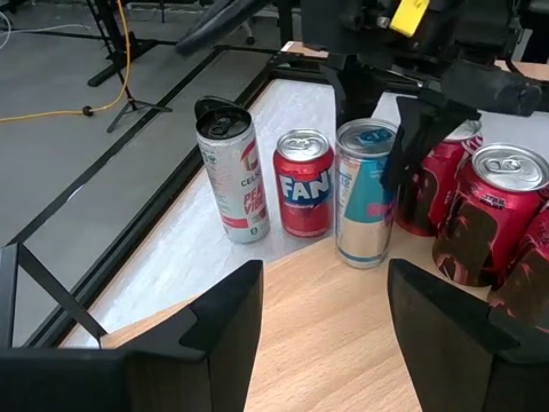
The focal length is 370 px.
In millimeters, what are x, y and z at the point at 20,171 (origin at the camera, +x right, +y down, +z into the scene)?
(-1424, -195, 2118)

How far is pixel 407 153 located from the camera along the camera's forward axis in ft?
0.855

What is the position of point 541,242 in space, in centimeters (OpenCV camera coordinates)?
(17.5, 2.4, 23.3)

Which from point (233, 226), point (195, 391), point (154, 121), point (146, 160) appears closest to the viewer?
point (195, 391)

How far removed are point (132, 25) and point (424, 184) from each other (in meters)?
3.859

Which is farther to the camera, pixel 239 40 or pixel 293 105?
pixel 239 40

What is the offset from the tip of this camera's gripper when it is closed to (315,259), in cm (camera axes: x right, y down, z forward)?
(2.7, 3.4, 26.6)

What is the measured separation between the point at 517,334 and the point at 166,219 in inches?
18.76

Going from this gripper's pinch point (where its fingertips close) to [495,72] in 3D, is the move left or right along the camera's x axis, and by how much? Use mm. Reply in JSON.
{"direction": "right", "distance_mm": 101}

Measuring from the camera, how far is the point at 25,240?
1733mm

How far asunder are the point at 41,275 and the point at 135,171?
181.4 cm

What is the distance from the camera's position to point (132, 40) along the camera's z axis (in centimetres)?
300.4

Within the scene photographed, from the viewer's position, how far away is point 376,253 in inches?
13.71

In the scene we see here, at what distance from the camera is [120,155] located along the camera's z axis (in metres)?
2.130

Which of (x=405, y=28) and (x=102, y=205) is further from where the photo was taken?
(x=102, y=205)

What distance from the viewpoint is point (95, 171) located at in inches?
79.86

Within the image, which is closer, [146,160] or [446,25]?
[446,25]

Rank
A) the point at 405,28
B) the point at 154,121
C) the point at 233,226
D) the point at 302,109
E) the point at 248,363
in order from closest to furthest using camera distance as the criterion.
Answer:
the point at 248,363, the point at 405,28, the point at 233,226, the point at 302,109, the point at 154,121

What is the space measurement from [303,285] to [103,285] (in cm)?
23.7

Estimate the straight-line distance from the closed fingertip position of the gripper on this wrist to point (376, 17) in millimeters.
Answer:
164

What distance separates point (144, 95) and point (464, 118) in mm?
2617

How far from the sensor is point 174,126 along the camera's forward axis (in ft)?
7.502

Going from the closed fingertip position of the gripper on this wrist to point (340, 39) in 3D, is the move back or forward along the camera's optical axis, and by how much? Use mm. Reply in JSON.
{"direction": "forward", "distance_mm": 110}

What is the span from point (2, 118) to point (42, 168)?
2.534 ft

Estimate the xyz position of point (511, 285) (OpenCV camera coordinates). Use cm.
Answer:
(17.9, 6.0, 27.0)

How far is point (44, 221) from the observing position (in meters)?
1.807

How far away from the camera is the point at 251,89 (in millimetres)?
700
